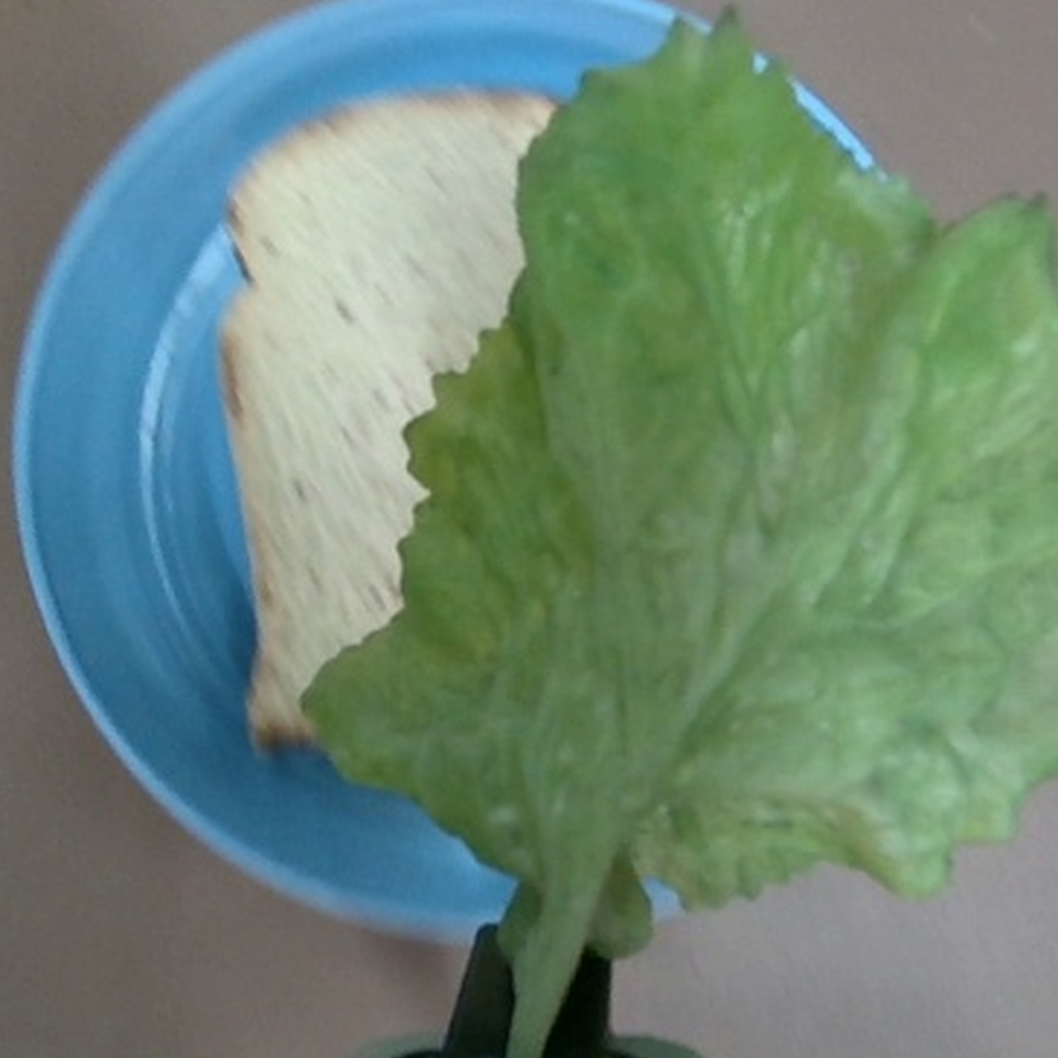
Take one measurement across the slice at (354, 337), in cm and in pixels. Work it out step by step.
Physical size ≈ 14.0 cm
Edges: (269, 746), (404, 98)
Size in pixels = √((404 − 269)² + (746 − 98)²) = 662 px
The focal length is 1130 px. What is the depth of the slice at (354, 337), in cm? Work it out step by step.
Distance = focal length × physical size ÷ size in pixels = 1130 × 14.0 ÷ 662 = 23.9 cm
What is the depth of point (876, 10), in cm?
26.4
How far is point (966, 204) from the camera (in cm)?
26.4
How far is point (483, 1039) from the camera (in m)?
0.128
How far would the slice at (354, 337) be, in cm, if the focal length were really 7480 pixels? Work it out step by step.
Distance = focal length × physical size ÷ size in pixels = 7480 × 14.0 ÷ 662 = 158.2 cm
